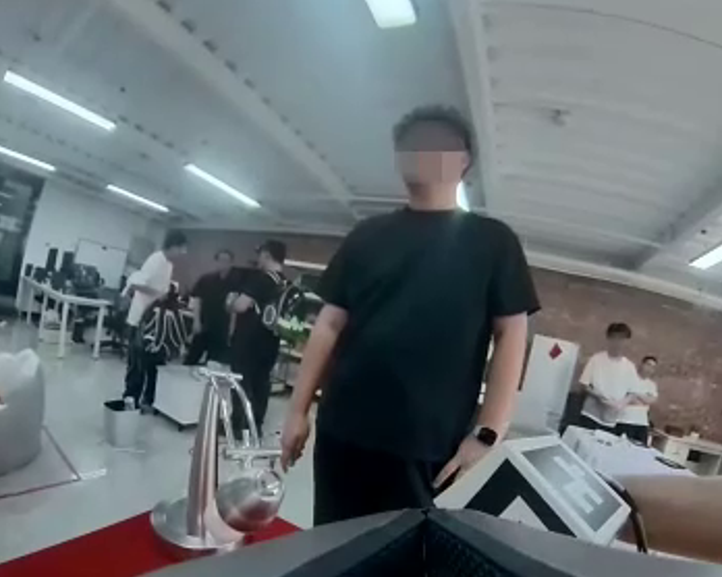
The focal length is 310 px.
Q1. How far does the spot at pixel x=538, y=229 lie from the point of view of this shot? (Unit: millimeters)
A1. Somewhere near 3739 mm.

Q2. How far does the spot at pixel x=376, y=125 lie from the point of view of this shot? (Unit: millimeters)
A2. Somewhere near 2917 mm.

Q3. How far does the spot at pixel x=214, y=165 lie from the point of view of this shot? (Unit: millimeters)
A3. Somewhere near 4517 mm.

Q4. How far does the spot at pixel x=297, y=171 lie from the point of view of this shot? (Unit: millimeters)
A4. Somewhere near 4212 mm.

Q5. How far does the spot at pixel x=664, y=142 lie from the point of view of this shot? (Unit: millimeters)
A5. Somewhere near 1630 mm.

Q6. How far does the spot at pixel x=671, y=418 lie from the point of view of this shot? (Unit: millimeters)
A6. Somewhere near 2603 mm.

